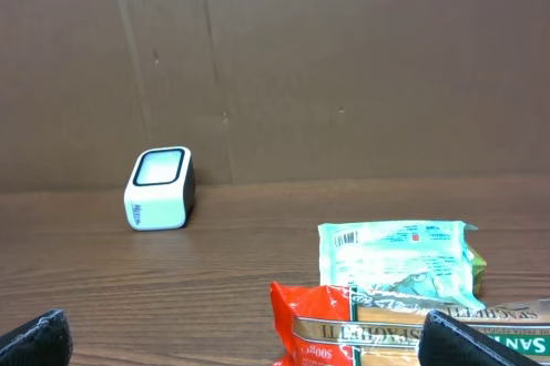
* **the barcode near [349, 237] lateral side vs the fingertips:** Right.
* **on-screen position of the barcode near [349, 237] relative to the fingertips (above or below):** Above.
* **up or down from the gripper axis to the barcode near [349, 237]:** Down.
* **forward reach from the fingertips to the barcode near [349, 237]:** 211 millimetres.
